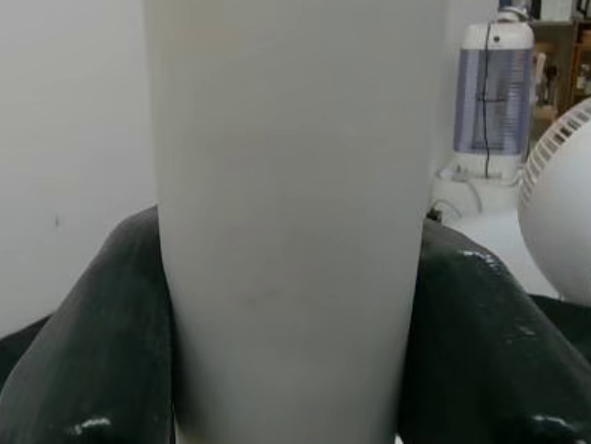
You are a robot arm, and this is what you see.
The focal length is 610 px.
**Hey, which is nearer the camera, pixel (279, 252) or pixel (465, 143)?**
pixel (279, 252)

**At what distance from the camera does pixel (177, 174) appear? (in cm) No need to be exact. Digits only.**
6

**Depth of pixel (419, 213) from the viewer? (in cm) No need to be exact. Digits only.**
7

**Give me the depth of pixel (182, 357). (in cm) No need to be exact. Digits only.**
7

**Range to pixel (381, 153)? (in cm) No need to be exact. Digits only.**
6

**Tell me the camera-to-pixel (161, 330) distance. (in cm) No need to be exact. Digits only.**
7

